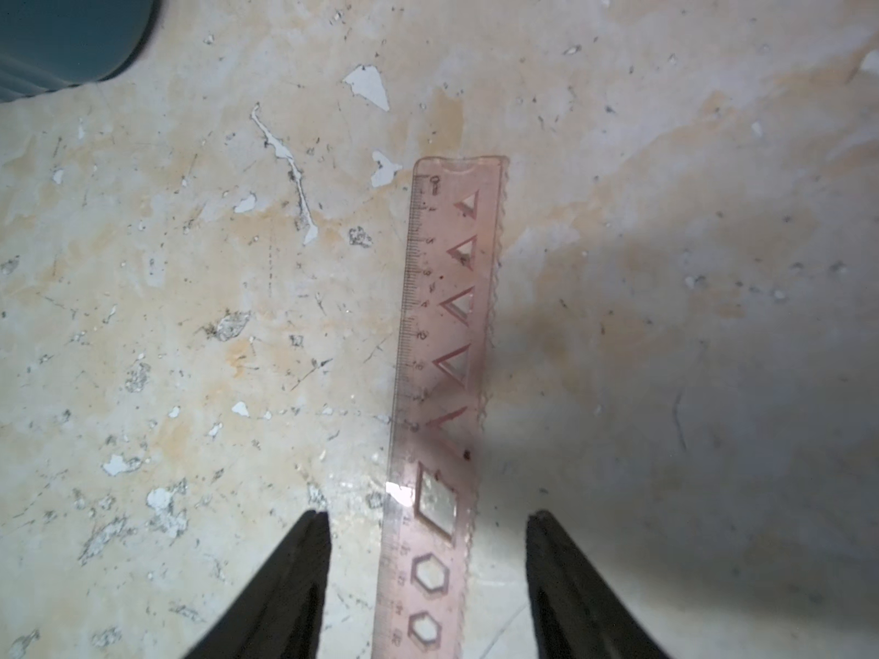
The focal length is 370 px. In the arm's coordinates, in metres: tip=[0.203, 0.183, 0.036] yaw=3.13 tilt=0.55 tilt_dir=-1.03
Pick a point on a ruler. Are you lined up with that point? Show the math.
Ruler: pixel (456, 188)
Where the gripper would land: (450, 478)
Gap right in the image ≈ 0.002 m
Gap up in the image ≈ 0.093 m
Image right, in the arm's axes = (cos(yaw), sin(yaw)) = (cos(3.13), sin(3.13)) = (-1.000, 0.012)
Image up, in the arm's axes = (-sin(yaw), cos(yaw)) = (-0.012, -1.000)
Move = gap right × image right + gap up × image up = 0.002 × (-1.000, 0.012) + 0.093 × (-0.012, -1.000) = (-0.003, -0.093) m
New position = tip + move = (0.203, 0.183) + (-0.003, -0.093) = (0.200, 0.090) m
Distance to move = √((-0.003)² + (-0.093)²) = 0.093 m
Lined up (within 0.02 m)? 0.093 ≥ 0.02, so no
